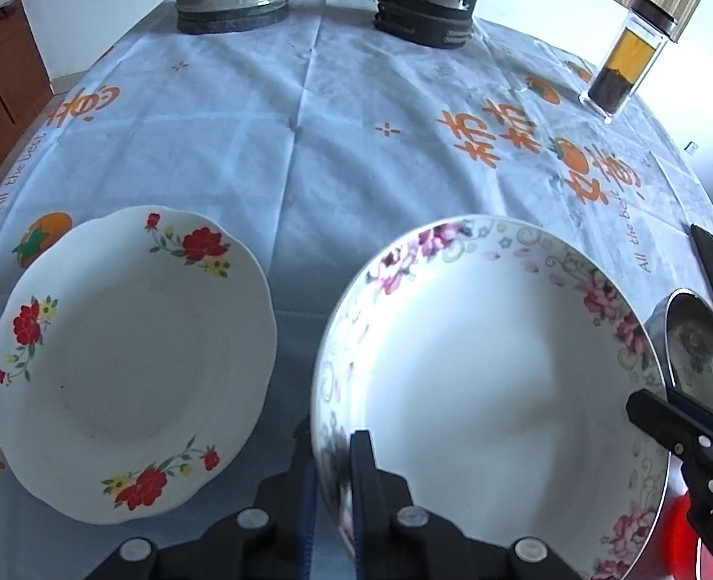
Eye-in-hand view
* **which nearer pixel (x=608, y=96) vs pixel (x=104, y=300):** pixel (x=104, y=300)
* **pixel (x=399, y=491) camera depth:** 86 mm
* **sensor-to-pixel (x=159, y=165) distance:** 263 mm
